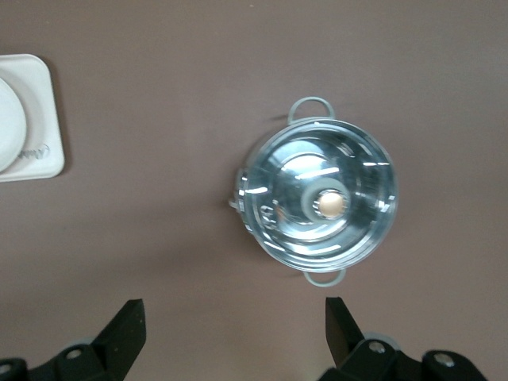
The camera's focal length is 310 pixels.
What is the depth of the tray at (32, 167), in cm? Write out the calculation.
Actual span ~ 22.2 cm
Edge pixels: (32, 55), (32, 178)
Apparent span = 178 - 55 = 123 px
Depth = focal length * actual span / apparent span = 310 * 22.2 / 123 = 56.0 cm
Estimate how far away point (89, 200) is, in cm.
59.3
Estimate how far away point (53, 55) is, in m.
0.547
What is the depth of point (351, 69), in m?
0.572
